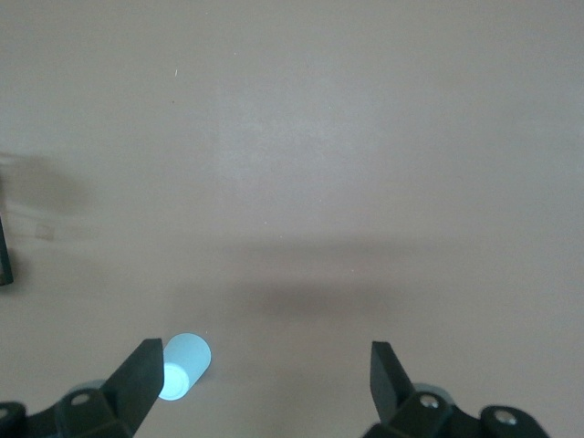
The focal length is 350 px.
Input: I want to know how far the point at (87, 73) is from the camera. In cm, please.
Output: ~53.1 cm.
Input: I want to know how far the point at (559, 385) is from the camera. In cm, please.
Output: ~56.6 cm.
Input: I want to know how far the point at (100, 142) is from the camera. In cm, please.
Output: ~54.2 cm.
Input: I want to know how far the point at (486, 285) is from the camera. In cm, please.
Output: ~55.1 cm.
Input: I want to know how far the point at (57, 46) is from the camera. In cm, please.
Output: ~52.8 cm.
